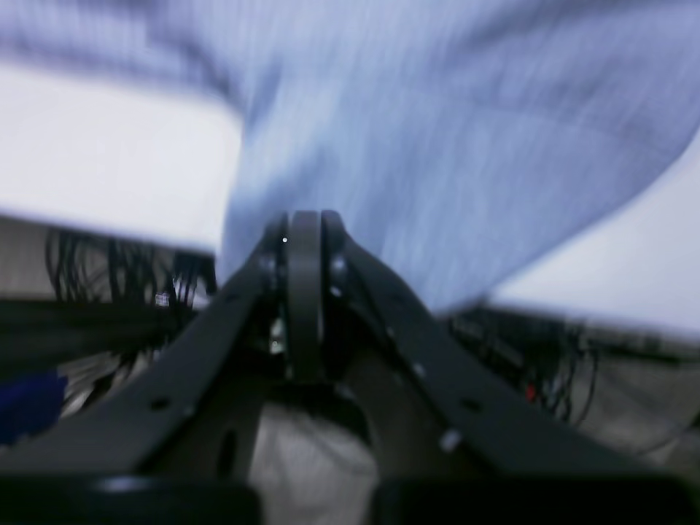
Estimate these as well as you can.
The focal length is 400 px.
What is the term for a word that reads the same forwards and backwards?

Such a word is called a palindrome.

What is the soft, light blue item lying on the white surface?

It is a piece of cloth.

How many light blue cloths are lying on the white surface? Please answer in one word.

One

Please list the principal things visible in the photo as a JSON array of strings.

["light blue cloth", "white surface", "black gripper", "dark cables", "blue object at the left edge"]

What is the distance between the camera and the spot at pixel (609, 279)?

8.1 in.

